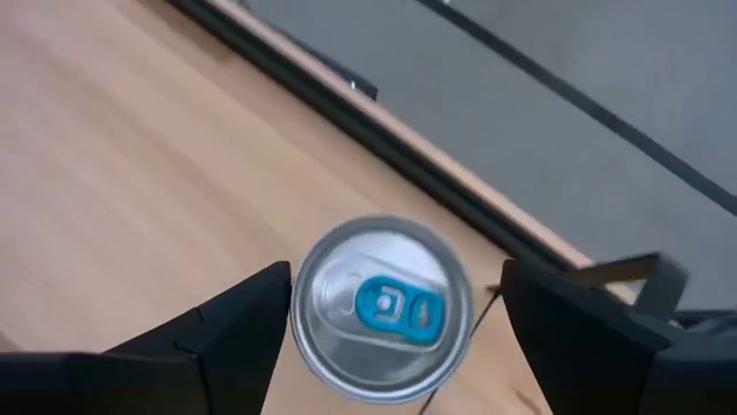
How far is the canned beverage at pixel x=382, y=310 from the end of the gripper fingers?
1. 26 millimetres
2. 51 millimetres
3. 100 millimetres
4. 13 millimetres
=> 4
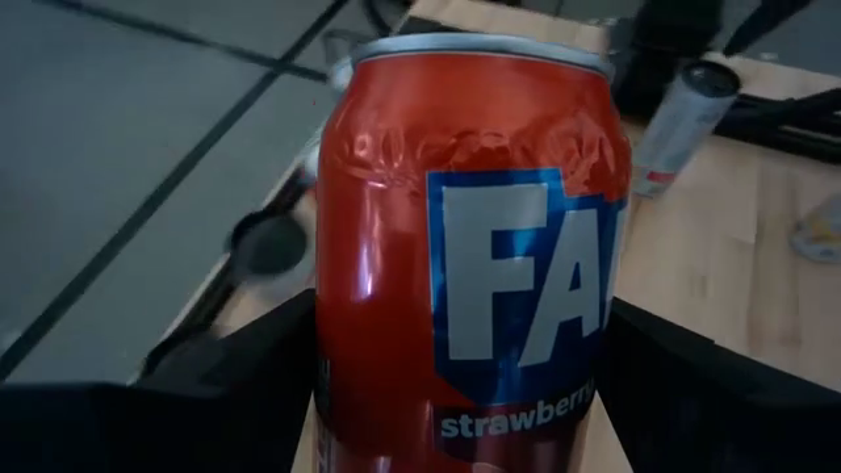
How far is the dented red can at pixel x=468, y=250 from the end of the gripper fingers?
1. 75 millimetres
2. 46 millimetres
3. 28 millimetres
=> 2
